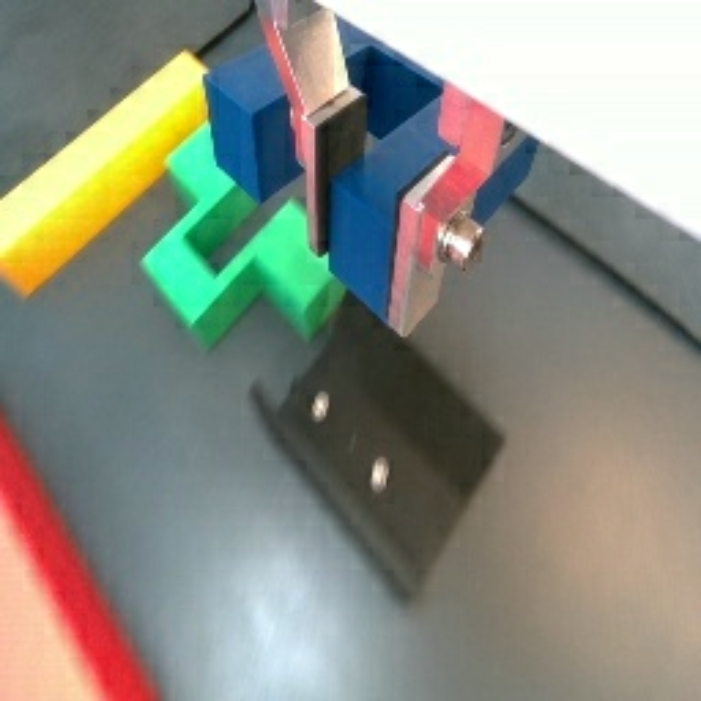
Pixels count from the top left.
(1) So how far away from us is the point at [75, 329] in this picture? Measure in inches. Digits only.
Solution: 12.6
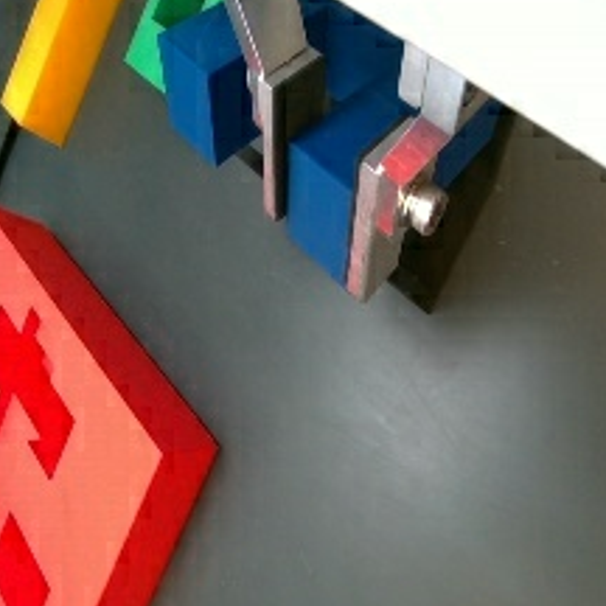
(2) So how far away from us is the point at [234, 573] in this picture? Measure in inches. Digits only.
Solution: 10.2
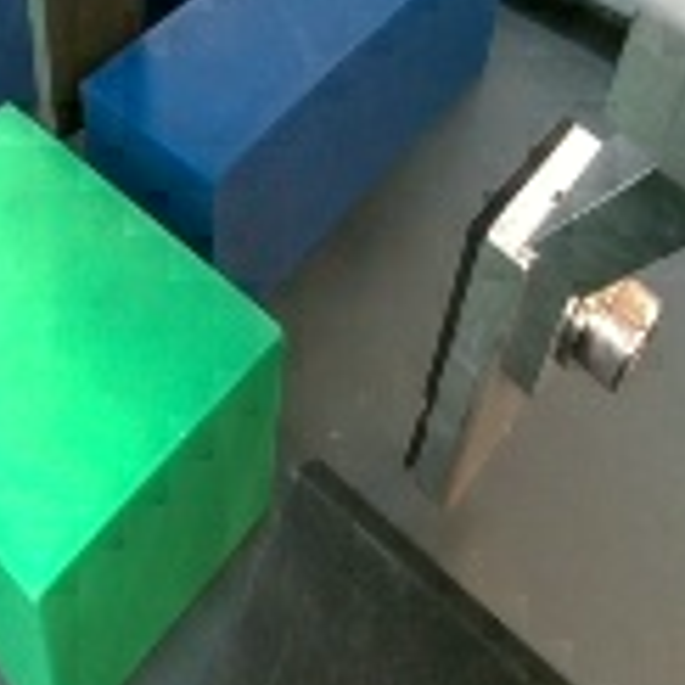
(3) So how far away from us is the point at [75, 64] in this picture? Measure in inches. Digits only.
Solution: 6.5
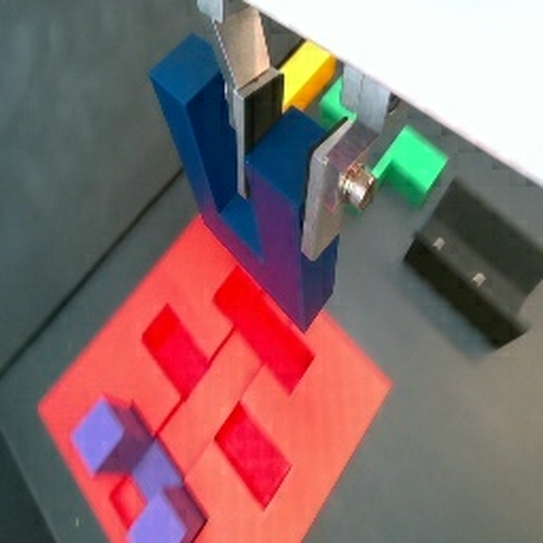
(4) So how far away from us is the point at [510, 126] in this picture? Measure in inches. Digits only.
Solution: 2.4
